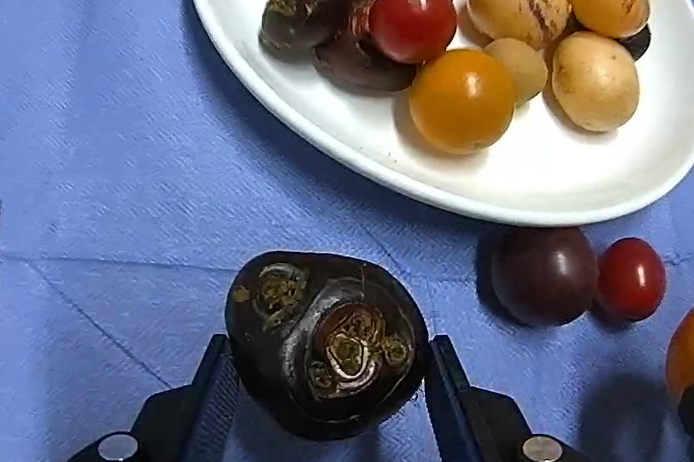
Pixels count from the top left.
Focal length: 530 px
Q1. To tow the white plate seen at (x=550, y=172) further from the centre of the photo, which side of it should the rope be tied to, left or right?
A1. right

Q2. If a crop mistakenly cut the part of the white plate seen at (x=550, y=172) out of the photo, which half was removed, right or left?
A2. right

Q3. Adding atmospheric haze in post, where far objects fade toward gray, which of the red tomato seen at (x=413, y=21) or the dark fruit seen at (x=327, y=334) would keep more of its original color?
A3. the dark fruit

